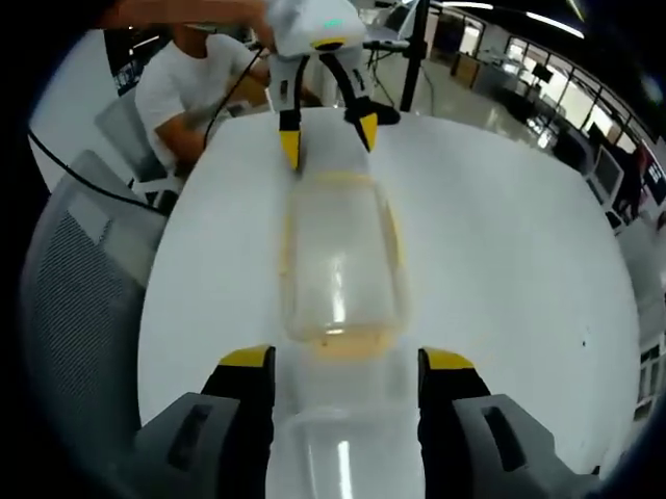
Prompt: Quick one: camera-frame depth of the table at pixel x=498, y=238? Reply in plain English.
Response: From the lens, the table at pixel x=498, y=238 is about 227 millimeters away.

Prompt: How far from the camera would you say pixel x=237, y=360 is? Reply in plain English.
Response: Measured from the camera, pixel x=237, y=360 is 86 millimeters away.

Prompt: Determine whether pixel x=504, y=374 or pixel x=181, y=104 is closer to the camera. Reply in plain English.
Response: When pixel x=504, y=374 and pixel x=181, y=104 are compared by distance to the camera, the closer is pixel x=504, y=374.

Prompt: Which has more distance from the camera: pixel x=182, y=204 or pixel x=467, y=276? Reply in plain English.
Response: Between pixel x=467, y=276 and pixel x=182, y=204, the one lying at greater depth is pixel x=182, y=204.

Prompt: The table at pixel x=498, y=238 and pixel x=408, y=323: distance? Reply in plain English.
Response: From the table at pixel x=498, y=238 to pixel x=408, y=323 it is 169 millimeters.

